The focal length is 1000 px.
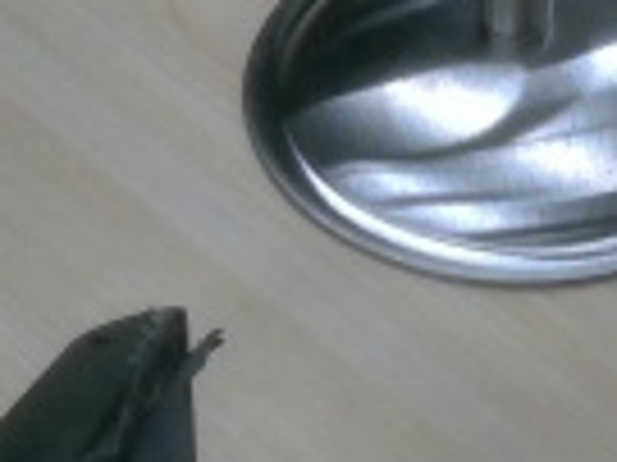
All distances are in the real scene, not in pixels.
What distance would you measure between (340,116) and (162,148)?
0.049 metres

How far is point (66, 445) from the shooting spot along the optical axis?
0.074 metres

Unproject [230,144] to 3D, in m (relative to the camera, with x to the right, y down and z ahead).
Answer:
(-0.020, -0.023, 0.272)

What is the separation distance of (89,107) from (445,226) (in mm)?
109

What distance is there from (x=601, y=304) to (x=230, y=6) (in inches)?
5.80

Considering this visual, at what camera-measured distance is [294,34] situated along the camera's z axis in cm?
28.4

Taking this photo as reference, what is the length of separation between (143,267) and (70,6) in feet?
0.350

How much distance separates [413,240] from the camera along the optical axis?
0.240 metres

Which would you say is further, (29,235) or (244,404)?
(29,235)

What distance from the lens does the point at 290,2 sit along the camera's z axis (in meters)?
0.294

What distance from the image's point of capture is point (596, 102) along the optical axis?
25.9 centimetres

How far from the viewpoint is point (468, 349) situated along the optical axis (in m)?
0.223

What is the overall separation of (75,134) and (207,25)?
0.054 metres

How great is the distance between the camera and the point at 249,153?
26.9 centimetres

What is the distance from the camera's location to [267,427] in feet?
0.708

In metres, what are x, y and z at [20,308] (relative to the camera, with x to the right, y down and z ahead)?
(-0.068, 0.019, 0.244)

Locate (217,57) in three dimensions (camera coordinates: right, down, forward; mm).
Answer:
(-25, -49, 294)

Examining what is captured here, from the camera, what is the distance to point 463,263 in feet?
0.770

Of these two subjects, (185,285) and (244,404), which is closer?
(244,404)

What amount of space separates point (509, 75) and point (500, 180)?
3.5 centimetres
